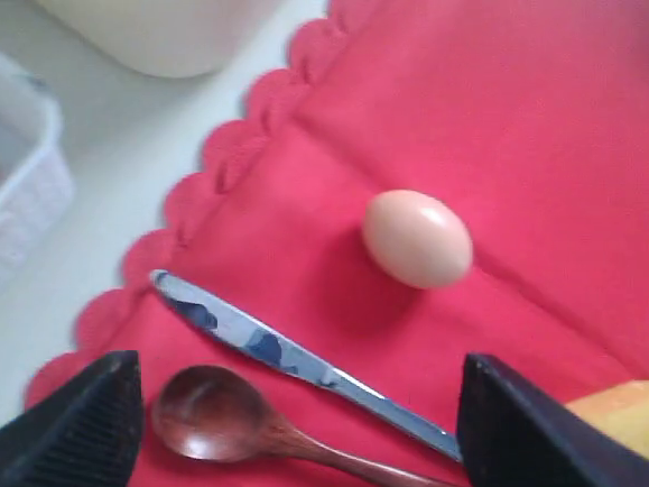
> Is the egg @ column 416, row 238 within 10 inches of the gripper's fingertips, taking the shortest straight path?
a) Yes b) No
a) Yes
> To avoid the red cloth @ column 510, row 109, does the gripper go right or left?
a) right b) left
b) left
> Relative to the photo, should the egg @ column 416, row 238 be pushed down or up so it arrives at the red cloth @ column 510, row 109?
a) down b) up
b) up
